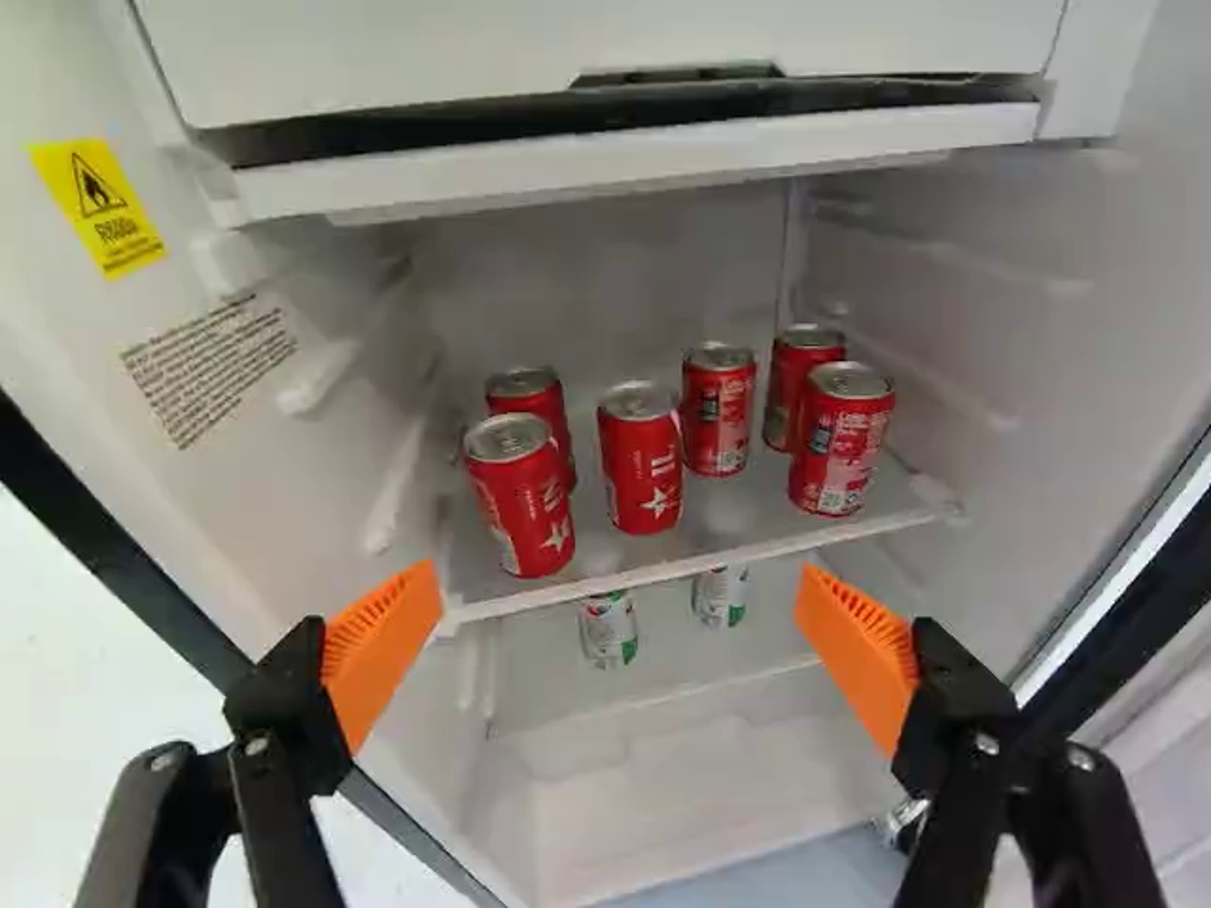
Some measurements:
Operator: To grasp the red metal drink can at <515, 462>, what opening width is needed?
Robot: 53 millimetres.
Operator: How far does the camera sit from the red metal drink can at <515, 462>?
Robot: 261 millimetres.
